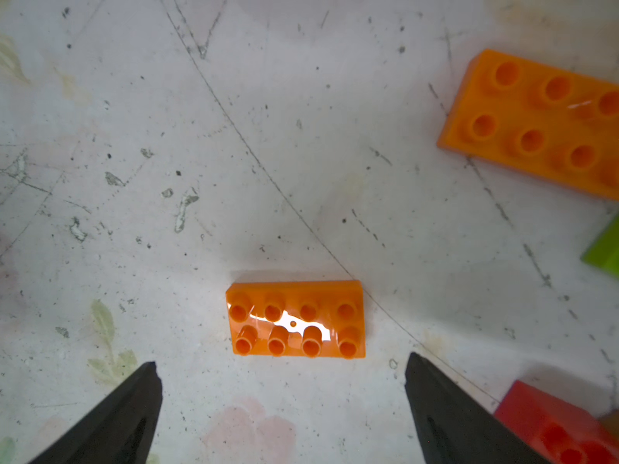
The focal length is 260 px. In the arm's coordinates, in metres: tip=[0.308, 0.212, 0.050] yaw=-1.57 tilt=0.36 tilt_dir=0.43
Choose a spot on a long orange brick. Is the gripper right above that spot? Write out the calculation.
Long orange brick: at (296, 319)
Going straight down, the gripper lands at: (292, 335)
Offset right in the picture ≈ 0.001 m
Offset up in the picture ≈ 0.007 m
Picture right, in the arm's axes = (cos(yaw), sin(yaw)) = (cos(-1.57), sin(-1.57)) = (0.001, -1.000)
Picture up, in the arm's axes = (-sin(yaw), cos(yaw)) = (1.000, 0.001)
Move = offset right × picture right + offset up × picture up = 0.001 × (0.001, -1.000) + 0.007 × (1.000, 0.001) = (0.007, -0.001) m
Goal = tip + move = (0.308, 0.212) + (0.007, -0.001) = (0.315, 0.211) m
Length of the move = √(0.007² + (-0.001)²) = 0.007 m
Lined up (within 0.02 m)? 0.007 < 0.02, so yes
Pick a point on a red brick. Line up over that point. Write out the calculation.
Red brick: at (552, 425)
Going straight down, the gripper lands at: (292, 335)
Offset right in the picture ≈ 0.102 m
Offset up in the picture ≈ -0.021 m
Picture right, in the arm's axes = (cos(yaw), sin(yaw)) = (cos(-1.57), sin(-1.57)) = (0.001, -1.000)
Picture up, in the arm's axes = (-sin(yaw), cos(yaw)) = (1.000, 0.001)
Move = offset right × picture right + offset up × picture up = 0.102 × (0.001, -1.000) + (-0.021) × (1.000, 0.001) = (-0.021, -0.102) m
Goal = tip + move = (0.308, 0.212) + (-0.021, -0.102) = (0.287, 0.110) m
Length of the move = √((-0.021)² + (-0.102)²) = 0.104 m
Lined up before the move (within 0.02 m)? 0.104 ≥ 0.02, so no
